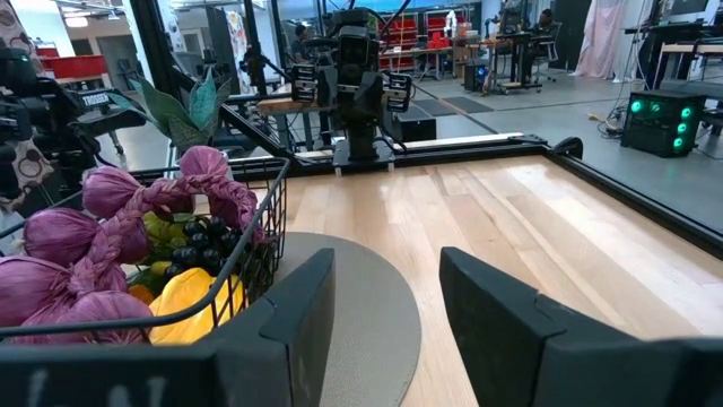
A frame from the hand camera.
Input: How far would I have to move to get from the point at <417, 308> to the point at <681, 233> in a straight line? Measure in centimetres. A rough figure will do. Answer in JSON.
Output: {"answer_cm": 34}
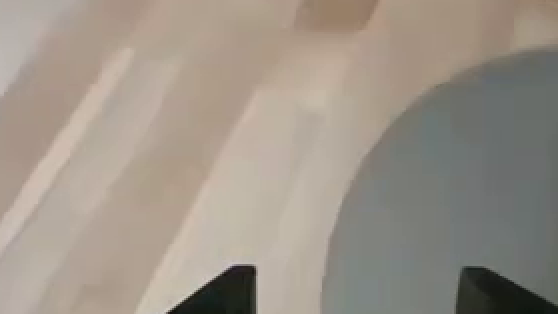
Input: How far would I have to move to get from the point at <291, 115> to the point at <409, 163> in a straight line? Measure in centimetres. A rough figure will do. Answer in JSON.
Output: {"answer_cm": 8}
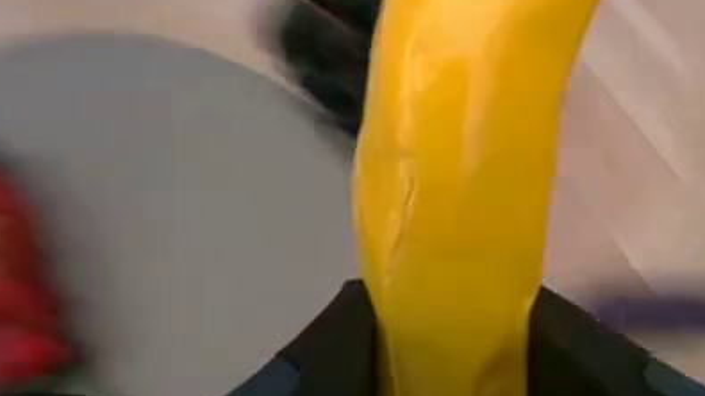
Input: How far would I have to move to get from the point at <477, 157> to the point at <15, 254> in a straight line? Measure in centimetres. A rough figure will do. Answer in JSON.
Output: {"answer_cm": 27}
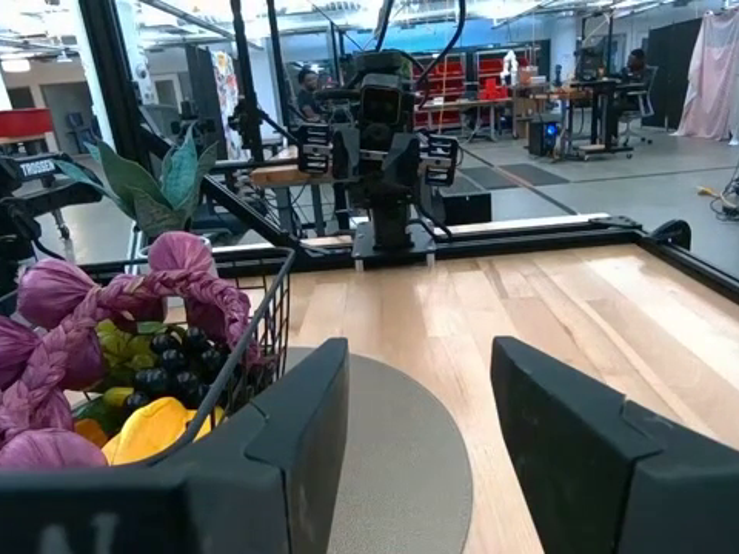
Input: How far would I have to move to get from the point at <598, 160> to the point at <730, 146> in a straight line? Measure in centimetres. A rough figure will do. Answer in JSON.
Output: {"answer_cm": 136}
